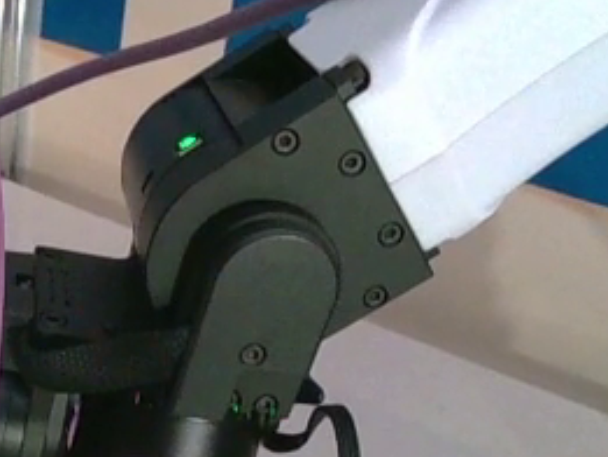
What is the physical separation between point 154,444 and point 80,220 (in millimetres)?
617

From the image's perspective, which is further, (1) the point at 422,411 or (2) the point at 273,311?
(1) the point at 422,411

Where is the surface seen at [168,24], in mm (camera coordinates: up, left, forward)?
(189, 127, 857)

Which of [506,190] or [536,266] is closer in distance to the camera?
[506,190]

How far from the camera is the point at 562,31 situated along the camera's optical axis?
23.1cm

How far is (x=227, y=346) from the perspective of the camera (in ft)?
0.721

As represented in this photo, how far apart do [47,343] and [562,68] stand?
0.144 metres

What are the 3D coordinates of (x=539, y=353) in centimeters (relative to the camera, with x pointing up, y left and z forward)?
(-10.6, -19.4, 79.9)

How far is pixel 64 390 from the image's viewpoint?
0.765 feet

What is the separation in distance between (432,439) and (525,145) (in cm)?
42.2

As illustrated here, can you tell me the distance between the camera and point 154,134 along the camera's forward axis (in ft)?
0.833

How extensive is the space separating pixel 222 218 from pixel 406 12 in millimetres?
67

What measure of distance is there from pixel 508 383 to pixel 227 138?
54.3cm

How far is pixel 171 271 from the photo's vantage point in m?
0.223

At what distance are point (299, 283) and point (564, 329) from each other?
0.611 meters

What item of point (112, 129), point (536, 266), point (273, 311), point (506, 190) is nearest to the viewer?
point (273, 311)

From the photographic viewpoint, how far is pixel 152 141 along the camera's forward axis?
253 mm

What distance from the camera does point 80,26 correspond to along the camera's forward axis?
2.944 ft

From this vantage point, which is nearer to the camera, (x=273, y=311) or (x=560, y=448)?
(x=273, y=311)

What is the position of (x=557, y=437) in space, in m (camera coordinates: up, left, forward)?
(-0.147, -0.175, 0.665)

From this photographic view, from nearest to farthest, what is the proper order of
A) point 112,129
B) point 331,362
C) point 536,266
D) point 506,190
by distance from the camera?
point 506,190 → point 331,362 → point 536,266 → point 112,129

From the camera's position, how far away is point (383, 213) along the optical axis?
0.752 ft

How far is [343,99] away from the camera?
0.219m
